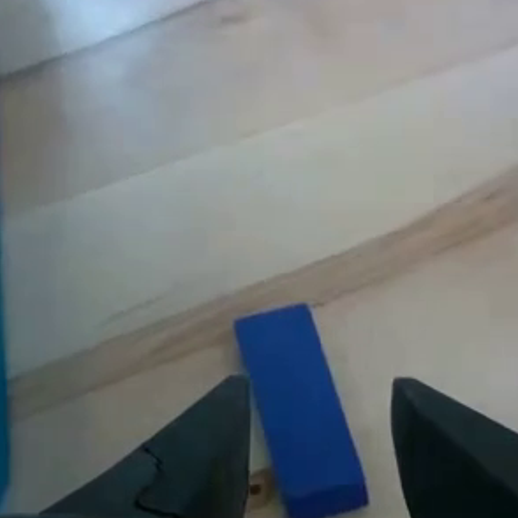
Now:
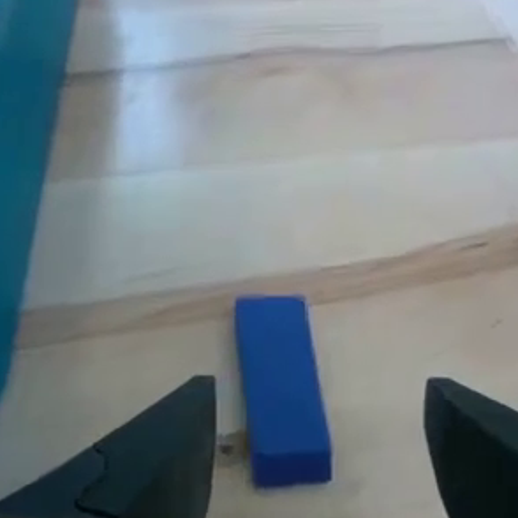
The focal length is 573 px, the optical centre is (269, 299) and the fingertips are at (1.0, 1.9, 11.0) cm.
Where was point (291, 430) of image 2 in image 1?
[317, 463]
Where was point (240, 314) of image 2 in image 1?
[241, 336]
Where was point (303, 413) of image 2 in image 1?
[326, 440]
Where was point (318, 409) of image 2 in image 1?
[342, 432]
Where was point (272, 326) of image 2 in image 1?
[278, 343]
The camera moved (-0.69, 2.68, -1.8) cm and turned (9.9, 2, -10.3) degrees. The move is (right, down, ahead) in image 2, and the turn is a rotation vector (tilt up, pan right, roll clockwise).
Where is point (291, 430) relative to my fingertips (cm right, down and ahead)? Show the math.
In image 1: (317, 463)
Lens distortion: small
Corrected for the turn = (317, 463) rotated by (-9.9, -2, 10.3) degrees = (258, 581)
Disparity in y = 581 - 430 = 151 px
Pixels from centre = 581 - 299 = 282 px
Depth = (focal length * move down - pixels from centre * move ahead) / disparity = (573 * 2.68 - 282 * (-1.8)) / 151 = (1535.64 - (-507.6)) / 151 = 2043.24 / 151 = 13.5 cm
Right of the camera = (x - centre x) * depth / focal length = (291 - 269) * 13.5 / 573 = 0.5 cm
Down from the camera = (y - centre y) * depth / focal length = (430 - 299) * 13.5 / 573 = 3.1 cm
From the fingertips = (right, down, depth) - fingertips = (0.5, 3.1, 13.5) - (1.0, 1.9, 11.0) = (-0.5, 1.2, 2.5) cm
Between the fingers? no
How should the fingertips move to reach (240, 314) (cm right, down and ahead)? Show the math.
In image 1: (241, 336)
Lens distortion: small
Corrected for the turn = (241, 336) rotated by (-9.9, -2, 10.3) degrees = (205, 430)
Disparity in y = 430 - 314 = 116 px
Pixels from centre = 430 - 299 = 131 px
Depth = (focal length * move down - pixels from centre * move ahead) / disparity = (573 * 2.68 - 131 * (-1.8)) / 116 = (1535.64 - (-235.8)) / 116 = 1771.44 / 116 = 15.3 cm
Right of the camera = (x - centre x) * depth / focal length = (240 - 269) * 15.3 / 573 = -0.8 cm
Down from the camera = (y - centre y) * depth / focal length = (314 - 299) * 15.3 / 573 = 0.4 cm
From the fingertips = (right, down, depth) - fingertips = (-0.8, 0.4, 15.3) - (1.0, 1.9, 11.0) = (-1.8, -1.5, 4.3) cm
Between the fingers? no
